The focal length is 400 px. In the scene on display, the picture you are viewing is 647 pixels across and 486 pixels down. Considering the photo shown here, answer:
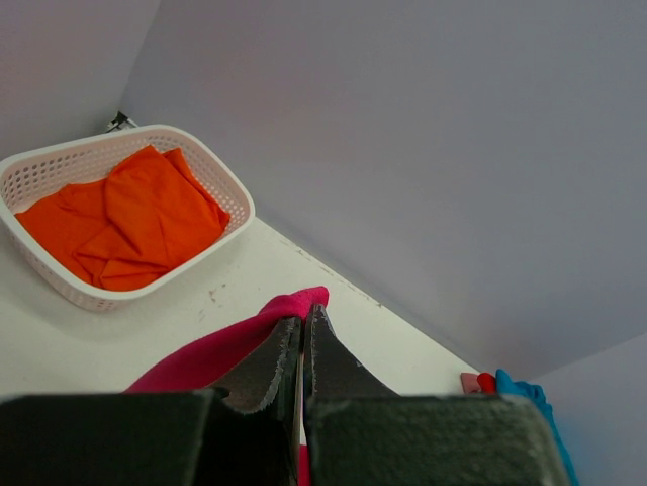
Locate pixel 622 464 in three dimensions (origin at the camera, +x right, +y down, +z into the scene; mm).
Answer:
(594, 442, 793)

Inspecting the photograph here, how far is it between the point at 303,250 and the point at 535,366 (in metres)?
0.687

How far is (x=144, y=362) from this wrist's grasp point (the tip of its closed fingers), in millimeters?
465

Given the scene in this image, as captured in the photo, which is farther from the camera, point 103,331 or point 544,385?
point 544,385

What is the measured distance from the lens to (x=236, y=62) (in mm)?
670

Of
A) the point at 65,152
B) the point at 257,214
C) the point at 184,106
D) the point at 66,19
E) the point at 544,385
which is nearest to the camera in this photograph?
the point at 66,19

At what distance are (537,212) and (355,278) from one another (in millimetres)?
409

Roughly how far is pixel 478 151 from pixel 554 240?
258 mm

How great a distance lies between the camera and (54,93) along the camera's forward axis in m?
0.539

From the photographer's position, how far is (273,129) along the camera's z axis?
73.4cm

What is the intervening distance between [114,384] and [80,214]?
254 millimetres

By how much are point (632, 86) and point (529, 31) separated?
0.183 m

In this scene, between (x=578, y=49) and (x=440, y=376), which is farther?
(x=440, y=376)

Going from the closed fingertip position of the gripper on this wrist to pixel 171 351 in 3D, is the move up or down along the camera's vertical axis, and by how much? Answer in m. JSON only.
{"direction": "down", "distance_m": 0.125}

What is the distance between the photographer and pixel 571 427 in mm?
911

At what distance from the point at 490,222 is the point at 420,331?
13.09 inches

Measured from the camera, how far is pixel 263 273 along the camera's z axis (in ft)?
2.471

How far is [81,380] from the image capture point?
467 mm

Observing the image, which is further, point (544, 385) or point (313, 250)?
point (544, 385)

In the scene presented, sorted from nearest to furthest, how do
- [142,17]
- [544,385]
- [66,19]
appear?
[66,19]
[142,17]
[544,385]

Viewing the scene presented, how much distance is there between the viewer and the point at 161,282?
509mm

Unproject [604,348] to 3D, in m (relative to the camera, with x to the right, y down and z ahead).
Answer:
(0.665, 0.248, 0.945)

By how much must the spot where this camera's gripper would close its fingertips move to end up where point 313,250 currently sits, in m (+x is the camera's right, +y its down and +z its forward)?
(-0.028, -0.015, 0.746)

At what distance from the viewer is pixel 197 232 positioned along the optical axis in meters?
0.673

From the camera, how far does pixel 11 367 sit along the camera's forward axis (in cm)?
43.4

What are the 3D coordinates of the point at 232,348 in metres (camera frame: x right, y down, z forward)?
(-0.034, 0.036, 0.137)

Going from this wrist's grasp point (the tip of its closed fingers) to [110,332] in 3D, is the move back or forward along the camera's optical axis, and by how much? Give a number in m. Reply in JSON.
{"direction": "forward", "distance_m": 0.372}
